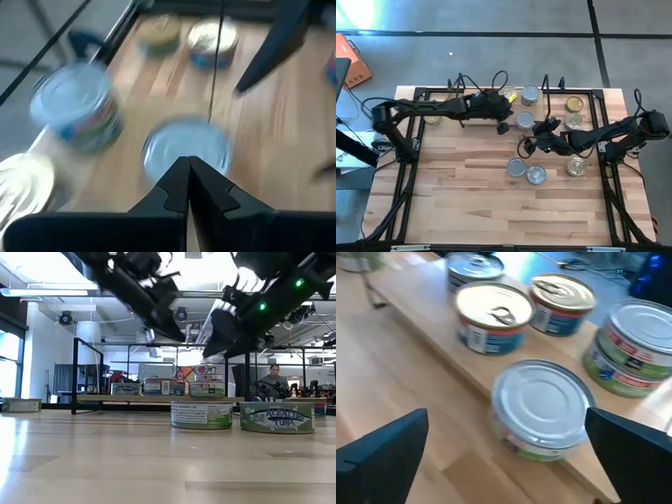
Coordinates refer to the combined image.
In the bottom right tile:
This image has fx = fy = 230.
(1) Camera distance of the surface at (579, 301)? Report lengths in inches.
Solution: 10.8 in
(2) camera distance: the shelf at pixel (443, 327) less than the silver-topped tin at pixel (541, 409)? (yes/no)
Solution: no
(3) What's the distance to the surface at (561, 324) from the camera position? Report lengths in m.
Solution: 0.279 m
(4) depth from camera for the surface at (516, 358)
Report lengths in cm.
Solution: 25.9 cm
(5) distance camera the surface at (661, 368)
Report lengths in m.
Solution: 0.208 m
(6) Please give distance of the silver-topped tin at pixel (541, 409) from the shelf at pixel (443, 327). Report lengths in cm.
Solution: 16.3 cm
